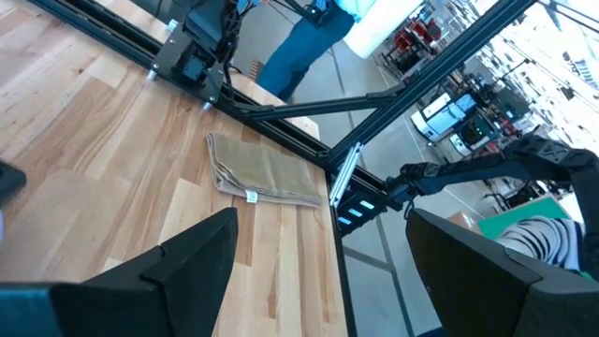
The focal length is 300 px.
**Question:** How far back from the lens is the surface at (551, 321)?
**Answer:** Approximately 5.4 cm.

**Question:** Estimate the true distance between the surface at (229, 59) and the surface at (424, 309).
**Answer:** Close to 243.1 cm.

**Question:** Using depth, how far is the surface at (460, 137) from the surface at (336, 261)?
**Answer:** I'd say 471.0 cm.

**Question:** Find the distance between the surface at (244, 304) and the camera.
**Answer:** About 38.9 cm.

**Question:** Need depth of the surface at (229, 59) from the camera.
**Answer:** Approximately 55.9 cm.

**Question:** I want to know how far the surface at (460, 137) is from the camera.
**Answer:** Close to 458.7 cm.

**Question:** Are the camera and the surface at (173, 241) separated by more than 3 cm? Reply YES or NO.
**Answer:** YES.

